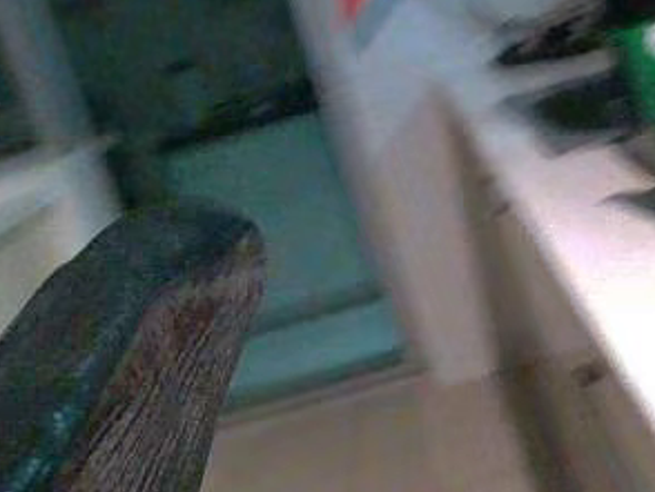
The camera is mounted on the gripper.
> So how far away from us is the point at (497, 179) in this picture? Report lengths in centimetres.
Approx. 98.5 cm.
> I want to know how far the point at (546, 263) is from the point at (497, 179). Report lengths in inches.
Approx. 11.5 in.
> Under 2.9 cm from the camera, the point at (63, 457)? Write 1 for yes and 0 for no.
0
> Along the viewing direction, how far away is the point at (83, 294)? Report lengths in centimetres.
Approx. 7.8 cm.
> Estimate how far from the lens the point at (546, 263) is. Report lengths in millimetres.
Approx. 706 mm.
